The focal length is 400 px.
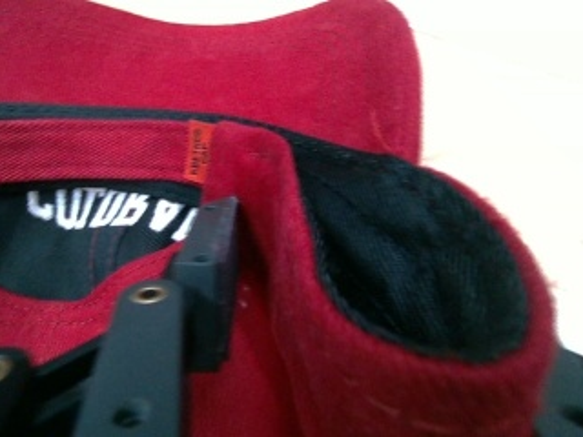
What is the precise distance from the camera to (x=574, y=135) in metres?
0.14

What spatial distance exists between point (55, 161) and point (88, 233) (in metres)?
0.02

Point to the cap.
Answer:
(388, 274)

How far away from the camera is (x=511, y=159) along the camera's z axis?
0.14m

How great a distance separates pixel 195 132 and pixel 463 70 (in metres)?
0.12

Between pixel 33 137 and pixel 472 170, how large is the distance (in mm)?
134

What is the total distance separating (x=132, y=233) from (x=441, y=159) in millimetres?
105

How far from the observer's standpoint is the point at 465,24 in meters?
0.16

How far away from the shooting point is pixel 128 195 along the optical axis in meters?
0.12

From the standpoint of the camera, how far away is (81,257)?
0.11 metres

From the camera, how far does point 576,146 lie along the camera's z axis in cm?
13.9

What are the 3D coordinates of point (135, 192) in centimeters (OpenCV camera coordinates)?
(-4.7, -0.8, 11.5)

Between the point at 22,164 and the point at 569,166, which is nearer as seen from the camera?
the point at 22,164

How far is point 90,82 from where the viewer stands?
15.0cm

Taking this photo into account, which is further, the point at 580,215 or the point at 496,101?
the point at 496,101

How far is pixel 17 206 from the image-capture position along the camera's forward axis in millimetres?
117

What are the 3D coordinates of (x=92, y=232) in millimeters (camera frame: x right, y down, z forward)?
(-58, 4, 112)

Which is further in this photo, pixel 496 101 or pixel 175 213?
pixel 496 101
